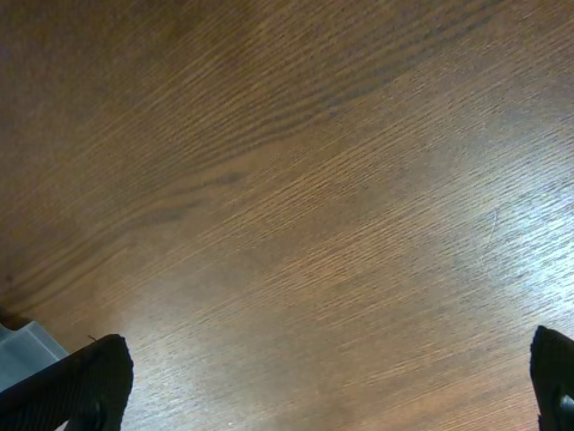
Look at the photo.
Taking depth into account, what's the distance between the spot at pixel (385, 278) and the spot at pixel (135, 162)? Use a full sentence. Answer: As the crow flies, the spot at pixel (385, 278) to the spot at pixel (135, 162) is 185 mm.
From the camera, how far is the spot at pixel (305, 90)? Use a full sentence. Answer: The camera sees the spot at pixel (305, 90) at a depth of 227 mm.
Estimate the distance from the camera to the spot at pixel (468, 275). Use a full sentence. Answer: The spot at pixel (468, 275) lies at roughly 253 mm from the camera.
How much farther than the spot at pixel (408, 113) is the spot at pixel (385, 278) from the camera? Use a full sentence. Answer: In this image, the spot at pixel (385, 278) is behind the spot at pixel (408, 113) by roughly 42 mm.
